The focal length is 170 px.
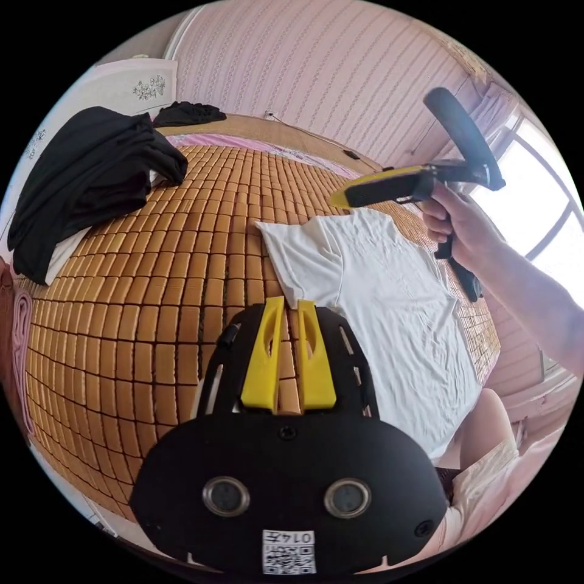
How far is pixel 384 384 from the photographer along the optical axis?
213 mm

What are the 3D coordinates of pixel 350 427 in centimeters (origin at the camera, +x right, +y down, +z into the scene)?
(1.9, 4.4, 4.6)

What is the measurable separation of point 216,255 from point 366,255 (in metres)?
0.292

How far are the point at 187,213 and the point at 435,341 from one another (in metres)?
0.556

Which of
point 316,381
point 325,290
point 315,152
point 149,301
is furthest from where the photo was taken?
point 315,152

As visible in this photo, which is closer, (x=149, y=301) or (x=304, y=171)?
(x=149, y=301)

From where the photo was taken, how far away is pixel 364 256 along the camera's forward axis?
0.337m

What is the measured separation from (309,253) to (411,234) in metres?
0.519

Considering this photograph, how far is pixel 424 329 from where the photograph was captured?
30.1 cm

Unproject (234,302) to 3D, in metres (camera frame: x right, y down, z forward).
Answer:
(-0.071, 0.006, 0.200)

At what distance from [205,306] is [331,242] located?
0.802ft

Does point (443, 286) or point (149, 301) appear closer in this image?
point (149, 301)

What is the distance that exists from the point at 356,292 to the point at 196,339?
245 mm

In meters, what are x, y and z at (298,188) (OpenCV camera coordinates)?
(0.015, -0.286, 0.397)

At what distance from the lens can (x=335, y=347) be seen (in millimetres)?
83

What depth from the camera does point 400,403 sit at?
20.3 cm

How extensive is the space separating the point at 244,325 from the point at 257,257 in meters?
0.170

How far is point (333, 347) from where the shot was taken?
83 mm

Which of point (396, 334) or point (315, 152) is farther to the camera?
point (315, 152)

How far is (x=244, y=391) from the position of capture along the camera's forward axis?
0.205ft

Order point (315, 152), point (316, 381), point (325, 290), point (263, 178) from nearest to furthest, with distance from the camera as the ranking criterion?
1. point (316, 381)
2. point (325, 290)
3. point (263, 178)
4. point (315, 152)

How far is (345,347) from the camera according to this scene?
0.272ft

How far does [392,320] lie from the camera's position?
27.9cm
